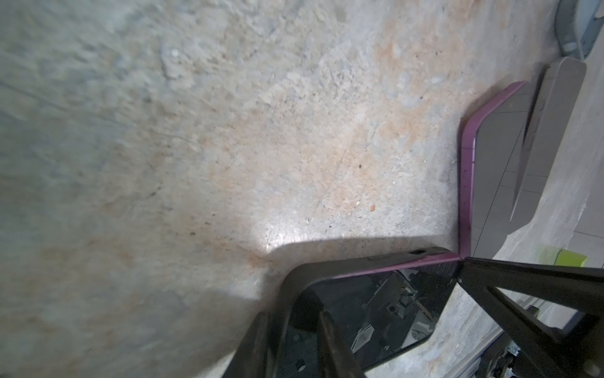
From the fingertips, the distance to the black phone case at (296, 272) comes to 2 centimeters.
